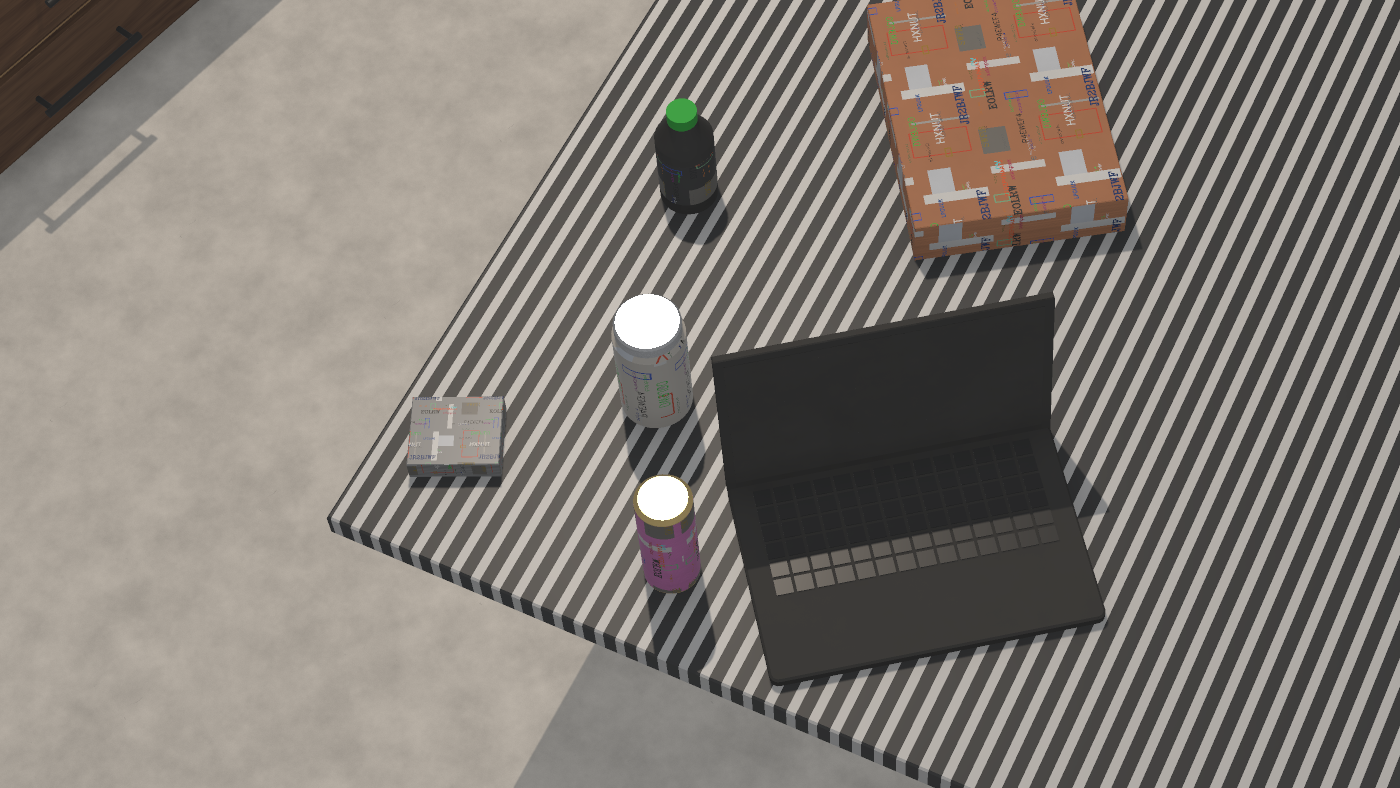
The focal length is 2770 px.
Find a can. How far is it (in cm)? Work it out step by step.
Location: (667, 533)
Edges: (638, 538), (696, 529)
Size in the image = sqrt((696 - 638)^2 + (538 - 529)^2) = 59 px
Physical size ≈ 5.2 cm
Depth = focal length * physical size / size in the image = 2770 * 5.2 / 59 = 244.1 cm
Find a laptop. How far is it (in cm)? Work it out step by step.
Location: (902, 490)
Edges: (877, 325), (940, 654)
Size in the image = sqrt((940 - 877)^2 + (654 - 325)^2) = 335 px
Physical size ≈ 30.2 cm
Depth = focal length * physical size / size in the image = 2770 * 30.2 / 335 = 249.7 cm
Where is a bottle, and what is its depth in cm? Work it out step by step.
Location: (686, 159)
Edges: (656, 159), (714, 153)
Size in the image = sqrt((714 - 656)^2 + (159 - 153)^2) = 58 px
Physical size ≈ 5.7 cm
Depth = focal length * physical size / size in the image = 2770 * 5.7 / 58 = 272.2 cm
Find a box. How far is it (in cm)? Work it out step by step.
Location: (456, 436)
Edges: (409, 436), (503, 436)
Size in the image = 503 - 409 = 94 px
Physical size ≈ 8.9 cm
Depth = focal length * physical size / size in the image = 2770 * 8.9 / 94 = 262.3 cm
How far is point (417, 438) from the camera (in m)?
2.61
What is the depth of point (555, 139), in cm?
358.2
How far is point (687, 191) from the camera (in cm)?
272.8
